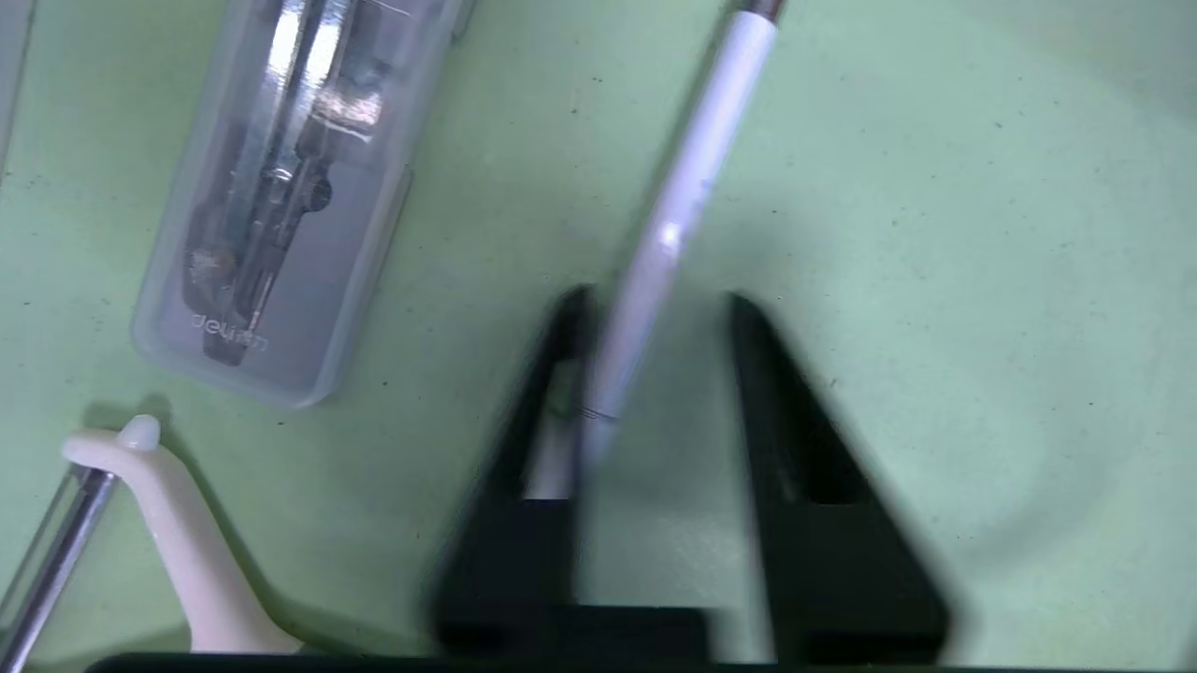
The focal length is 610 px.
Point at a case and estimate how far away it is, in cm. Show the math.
Location: (293, 176)
Opposite edges: (189, 142), (398, 213)
Span in pixels = √((398 - 189)² + (213 - 142)²) = 221 px
Real span ≈ 4.0 cm
Depth = focal length × real span / span in pixels = 610 × 4.0 / 221 = 11.0 cm
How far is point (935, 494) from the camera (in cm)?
12.9
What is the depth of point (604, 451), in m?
0.12
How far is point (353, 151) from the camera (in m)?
0.11
